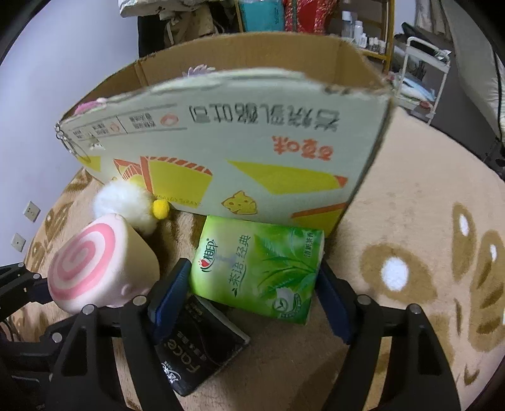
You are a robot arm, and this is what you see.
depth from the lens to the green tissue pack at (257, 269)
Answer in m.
I'd say 0.100 m.

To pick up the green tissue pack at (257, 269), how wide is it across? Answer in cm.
5.0 cm or so.

